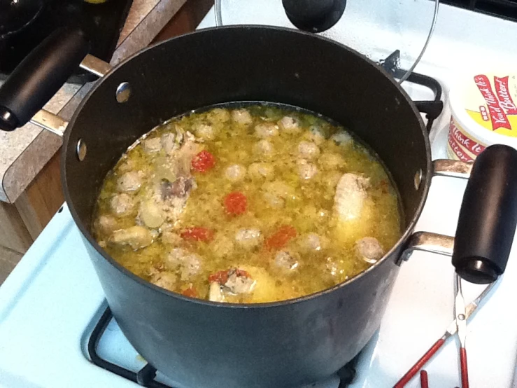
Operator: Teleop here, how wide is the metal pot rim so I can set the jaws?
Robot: 232 millimeters
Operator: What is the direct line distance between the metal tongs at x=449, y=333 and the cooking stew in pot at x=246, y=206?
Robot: 188 millimeters
